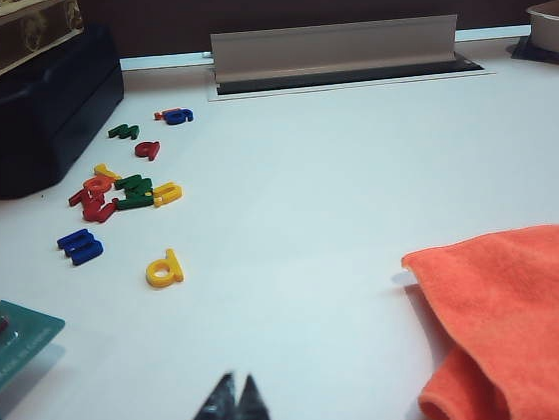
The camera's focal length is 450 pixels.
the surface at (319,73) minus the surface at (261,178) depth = 23.8 centimeters
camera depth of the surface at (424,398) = 21.3 centimeters
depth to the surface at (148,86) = 63.7 centimeters
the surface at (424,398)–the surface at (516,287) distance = 9.3 centimeters
